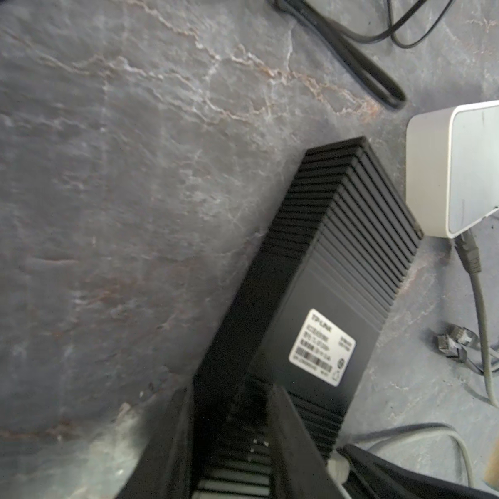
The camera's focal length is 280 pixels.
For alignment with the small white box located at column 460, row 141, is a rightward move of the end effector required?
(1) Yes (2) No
1
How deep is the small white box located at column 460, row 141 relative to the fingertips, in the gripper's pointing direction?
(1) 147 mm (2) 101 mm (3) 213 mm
2
